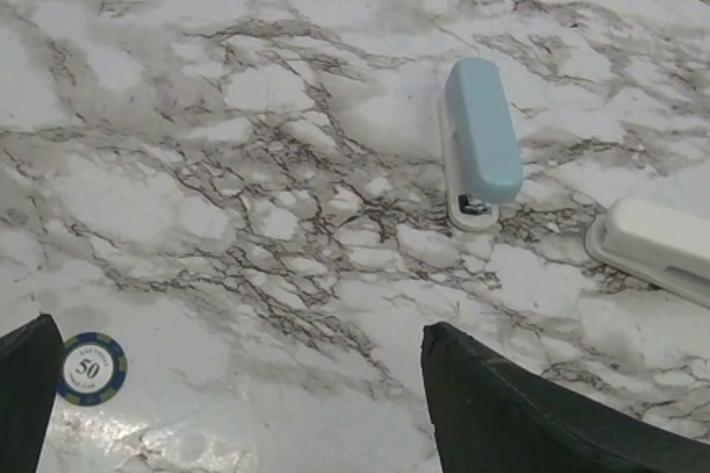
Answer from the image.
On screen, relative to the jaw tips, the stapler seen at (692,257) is higher.
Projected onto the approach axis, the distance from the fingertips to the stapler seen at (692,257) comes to 5.6 inches.
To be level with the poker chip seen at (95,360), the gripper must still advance 3.9 inches.
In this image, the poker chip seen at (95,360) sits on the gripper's left.
